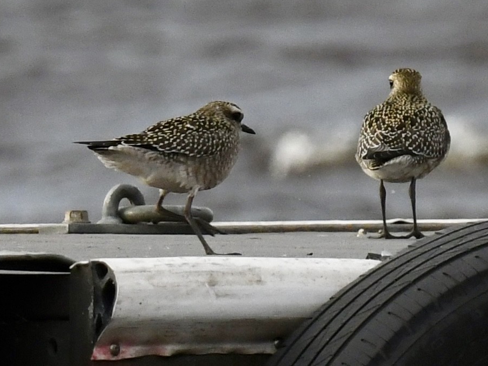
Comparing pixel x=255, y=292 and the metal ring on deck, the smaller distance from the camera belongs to pixel x=255, y=292.
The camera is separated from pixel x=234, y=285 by 4.3 ft.
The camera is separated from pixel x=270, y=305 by 4.3 ft.
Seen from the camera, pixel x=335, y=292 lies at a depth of 4.3 ft.
